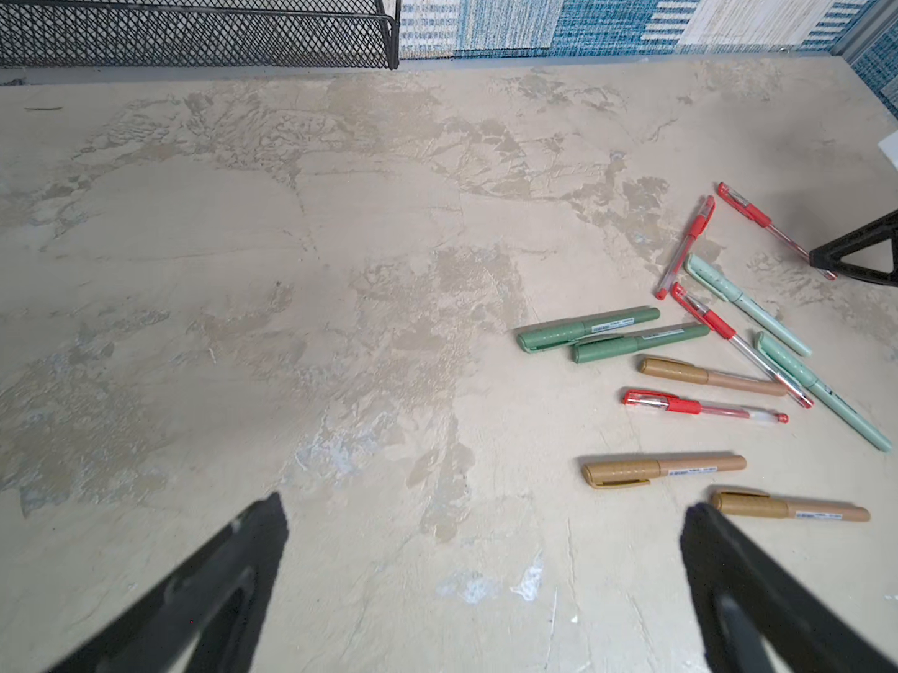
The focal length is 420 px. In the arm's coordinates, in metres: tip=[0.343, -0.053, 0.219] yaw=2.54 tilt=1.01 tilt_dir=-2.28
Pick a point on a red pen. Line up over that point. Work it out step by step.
Red pen: at (636, 397)
Going straight down, the gripper lands at: (421, 543)
Offset right in the picture ≈ 0.163 m
Offset up in the picture ≈ 0.094 m
Picture right, in the arm's axes = (cos(yaw), sin(yaw)) = (cos(2.54), sin(2.54)) = (-0.824, 0.566)
Picture up, in the arm's axes = (-sin(yaw), cos(yaw)) = (-0.566, -0.824)
Move = offset right × picture right + offset up × picture up = 0.163 × (-0.824, 0.566) + 0.094 × (-0.566, -0.824) = (-0.188, 0.015) m
New position = tip + move = (0.343, -0.053) + (-0.188, 0.015) = (0.155, -0.038) m
Distance to move = √((-0.188)² + 0.015²) = 0.189 m
Lined up before moving (within 0.02 m)? 0.189 ≥ 0.02, so no
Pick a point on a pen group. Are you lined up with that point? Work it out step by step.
Pen group: at (594, 340)
Going straight down, the gripper lands at: (421, 543)
Offset right in the picture ≈ 0.135 m
Offset up in the picture ≈ 0.139 m
Picture right, in the arm's axes = (cos(yaw), sin(yaw)) = (cos(2.54), sin(2.54)) = (-0.824, 0.566)
Picture up, in the arm's axes = (-sin(yaw), cos(yaw)) = (-0.566, -0.824)
Move = offset right × picture right + offset up × picture up = 0.135 × (-0.824, 0.566) + 0.139 × (-0.566, -0.824) = (-0.190, -0.038) m
New position = tip + move = (0.343, -0.053) + (-0.190, -0.038) = (0.153, -0.091) m
Distance to move = √((-0.190)² + (-0.038)²) = 0.194 m
Lined up (within 0.02 m)? 0.194 ≥ 0.02, so no
